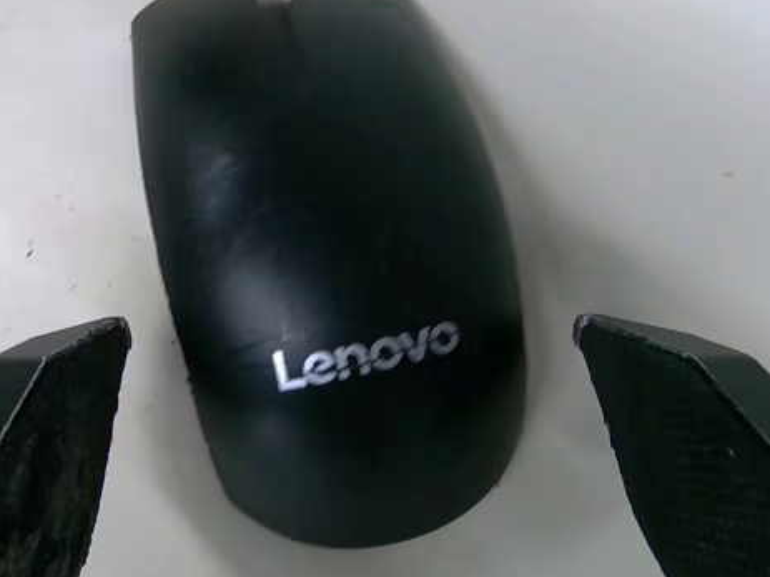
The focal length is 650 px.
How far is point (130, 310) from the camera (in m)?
0.116
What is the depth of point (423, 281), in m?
0.096
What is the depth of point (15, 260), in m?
0.119
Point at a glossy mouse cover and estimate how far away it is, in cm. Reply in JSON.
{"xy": [326, 202], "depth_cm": 10.1}
